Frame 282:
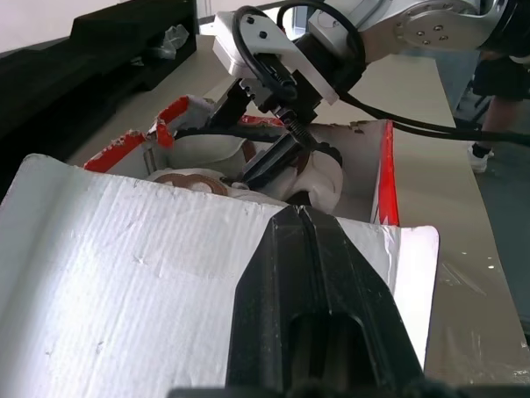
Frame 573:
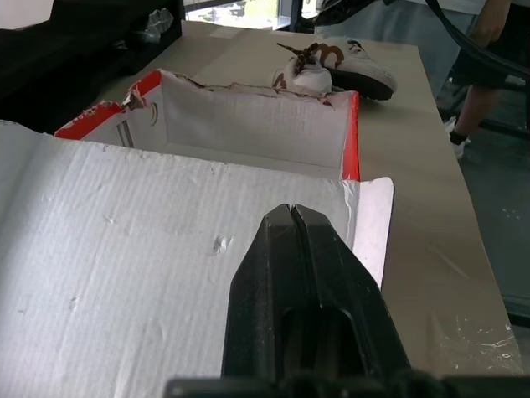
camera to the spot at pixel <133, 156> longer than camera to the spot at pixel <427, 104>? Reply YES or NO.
NO
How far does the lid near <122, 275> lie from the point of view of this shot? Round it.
about 12 centimeters
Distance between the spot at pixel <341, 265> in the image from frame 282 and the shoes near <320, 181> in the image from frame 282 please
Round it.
about 18 centimeters
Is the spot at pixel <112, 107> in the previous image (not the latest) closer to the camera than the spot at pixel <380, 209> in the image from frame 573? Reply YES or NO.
NO
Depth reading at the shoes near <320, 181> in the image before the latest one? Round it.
about 24 centimeters
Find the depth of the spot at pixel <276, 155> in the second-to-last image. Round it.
about 25 centimeters
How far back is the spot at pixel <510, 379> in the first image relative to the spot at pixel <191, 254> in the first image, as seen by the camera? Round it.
about 5 centimeters
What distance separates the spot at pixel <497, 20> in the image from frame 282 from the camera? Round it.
about 23 centimeters
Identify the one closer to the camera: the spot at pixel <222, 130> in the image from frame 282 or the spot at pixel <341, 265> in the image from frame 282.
the spot at pixel <341, 265> in the image from frame 282
